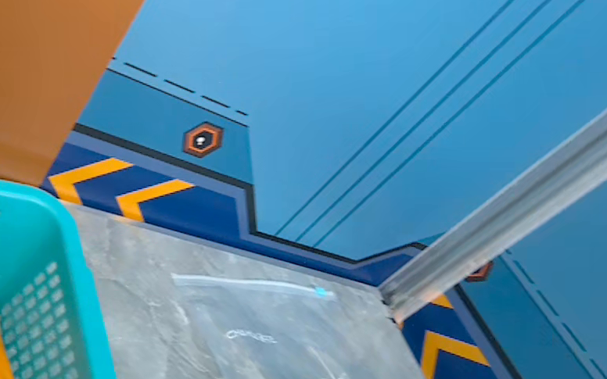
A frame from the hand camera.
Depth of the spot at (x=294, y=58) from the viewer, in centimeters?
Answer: It's 52.9 cm away.
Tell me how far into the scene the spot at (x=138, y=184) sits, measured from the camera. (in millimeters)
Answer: Roughly 563 mm.
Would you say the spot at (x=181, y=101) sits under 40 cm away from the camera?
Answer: No
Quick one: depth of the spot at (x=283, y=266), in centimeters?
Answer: Approximately 72.4 cm.
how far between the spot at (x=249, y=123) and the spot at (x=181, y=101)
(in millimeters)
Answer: The distance is about 85 mm.
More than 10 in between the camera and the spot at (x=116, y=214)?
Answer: Yes
